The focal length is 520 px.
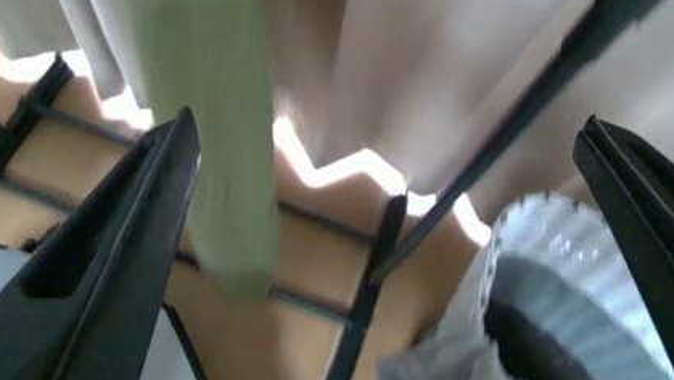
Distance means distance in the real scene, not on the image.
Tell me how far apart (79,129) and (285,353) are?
0.564m

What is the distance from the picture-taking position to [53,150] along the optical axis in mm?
975

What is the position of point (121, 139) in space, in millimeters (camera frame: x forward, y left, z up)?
(994, 406, 97)

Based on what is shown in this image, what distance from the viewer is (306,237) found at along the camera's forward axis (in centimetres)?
97.4

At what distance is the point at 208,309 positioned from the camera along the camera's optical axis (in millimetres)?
921

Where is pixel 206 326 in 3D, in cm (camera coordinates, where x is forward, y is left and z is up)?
(91.1, 22.0, -23.0)

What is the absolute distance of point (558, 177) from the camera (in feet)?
2.446

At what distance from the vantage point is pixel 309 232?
3.204ft

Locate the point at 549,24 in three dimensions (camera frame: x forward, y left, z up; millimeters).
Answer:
(521, -220, 170)

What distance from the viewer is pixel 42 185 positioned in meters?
0.958

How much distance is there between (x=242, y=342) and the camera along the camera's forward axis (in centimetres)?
91.0

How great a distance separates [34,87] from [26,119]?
0.204 ft

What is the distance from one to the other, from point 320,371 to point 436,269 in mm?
271

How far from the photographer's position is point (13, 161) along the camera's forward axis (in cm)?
96.2

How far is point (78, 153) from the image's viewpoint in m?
0.980

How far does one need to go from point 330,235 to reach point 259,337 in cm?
21.6

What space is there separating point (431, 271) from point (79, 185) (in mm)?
666

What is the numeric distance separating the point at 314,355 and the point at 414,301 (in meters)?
0.198

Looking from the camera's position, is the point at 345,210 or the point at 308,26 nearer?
the point at 308,26
